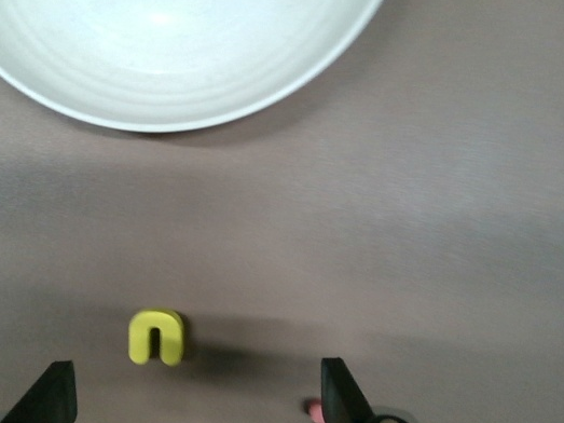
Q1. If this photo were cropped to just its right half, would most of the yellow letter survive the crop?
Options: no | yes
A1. no

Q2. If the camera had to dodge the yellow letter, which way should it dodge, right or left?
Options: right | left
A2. right

